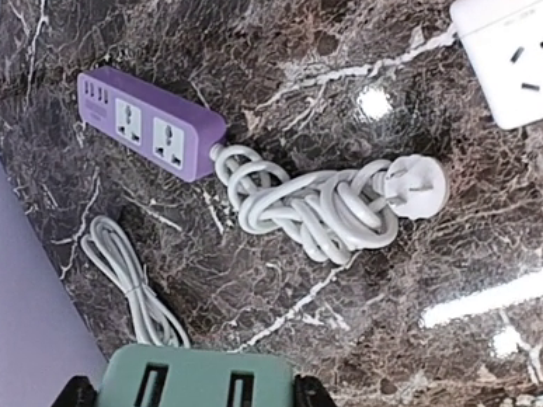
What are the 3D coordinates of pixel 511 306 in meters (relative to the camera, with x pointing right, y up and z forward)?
(0.148, -0.065, 0.269)

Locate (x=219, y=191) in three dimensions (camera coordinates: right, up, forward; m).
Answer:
(-0.042, 0.010, 0.390)

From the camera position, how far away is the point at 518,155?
236mm

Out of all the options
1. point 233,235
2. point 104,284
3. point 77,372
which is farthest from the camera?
point 77,372

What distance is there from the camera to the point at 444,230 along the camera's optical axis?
281 mm

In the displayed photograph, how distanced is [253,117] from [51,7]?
0.28 metres

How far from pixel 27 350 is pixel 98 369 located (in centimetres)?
12.7

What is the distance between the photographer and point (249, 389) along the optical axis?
0.09 meters

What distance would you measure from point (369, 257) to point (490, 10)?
192 millimetres

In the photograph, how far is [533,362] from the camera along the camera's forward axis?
0.889ft

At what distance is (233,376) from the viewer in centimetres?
9.6

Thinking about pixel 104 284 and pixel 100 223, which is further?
pixel 104 284

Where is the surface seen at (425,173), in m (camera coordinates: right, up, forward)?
(0.079, 0.014, 0.237)

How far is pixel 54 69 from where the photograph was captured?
484mm

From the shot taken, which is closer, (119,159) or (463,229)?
(463,229)

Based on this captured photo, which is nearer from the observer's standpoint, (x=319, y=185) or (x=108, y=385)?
(x=108, y=385)

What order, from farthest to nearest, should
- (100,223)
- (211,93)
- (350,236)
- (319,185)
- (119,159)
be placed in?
(100,223) > (119,159) > (211,93) > (319,185) > (350,236)

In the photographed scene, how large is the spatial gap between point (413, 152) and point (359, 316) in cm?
13.4

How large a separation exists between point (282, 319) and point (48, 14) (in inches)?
15.60

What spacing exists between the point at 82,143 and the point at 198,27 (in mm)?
238

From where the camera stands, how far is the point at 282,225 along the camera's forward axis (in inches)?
12.27

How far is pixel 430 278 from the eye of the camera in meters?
0.30

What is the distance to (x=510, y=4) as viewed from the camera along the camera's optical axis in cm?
16.2
